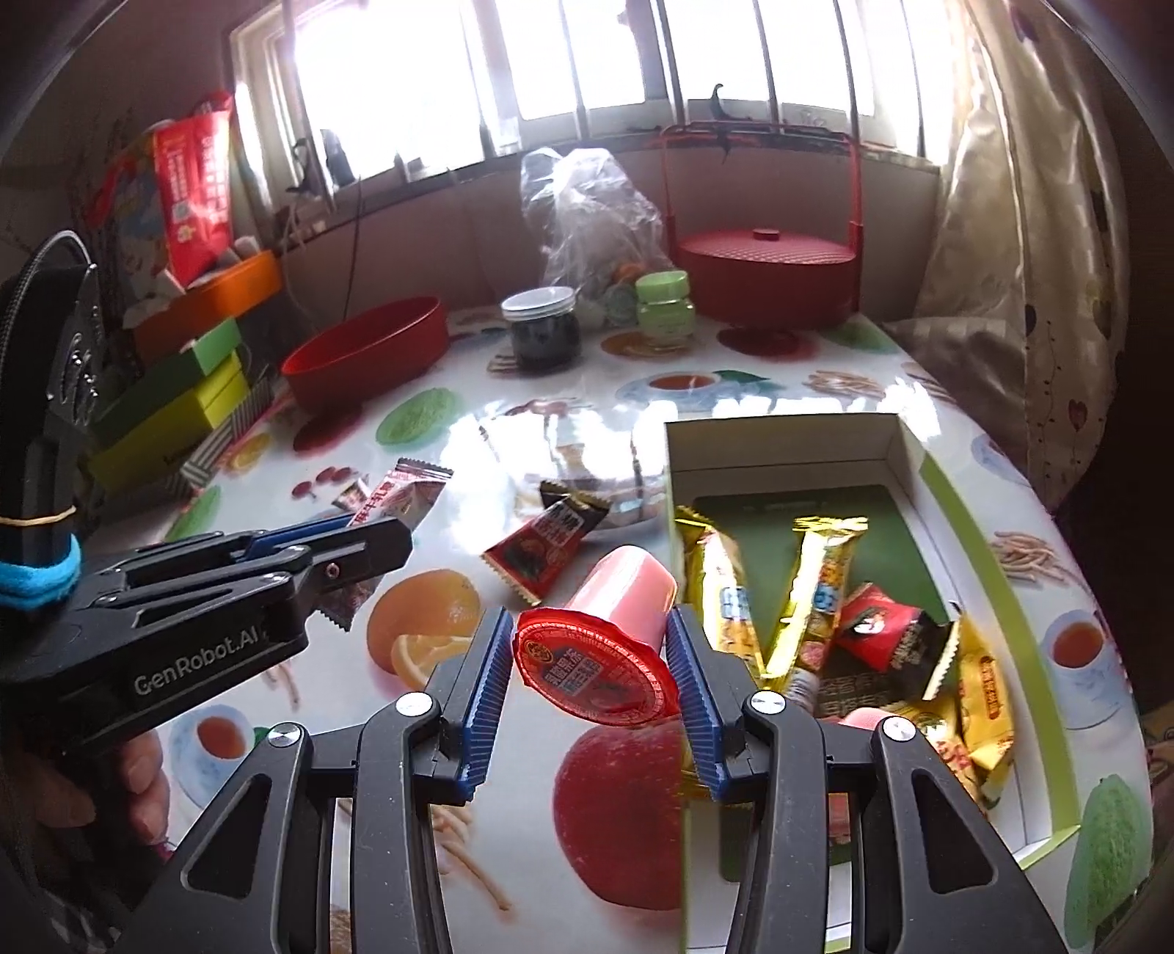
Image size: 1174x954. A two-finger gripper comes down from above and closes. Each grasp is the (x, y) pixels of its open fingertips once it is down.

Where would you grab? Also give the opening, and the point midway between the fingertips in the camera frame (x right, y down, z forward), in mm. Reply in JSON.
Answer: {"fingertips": [[520, 520], [591, 561]], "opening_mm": 52, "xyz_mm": [-16, 20, 229]}

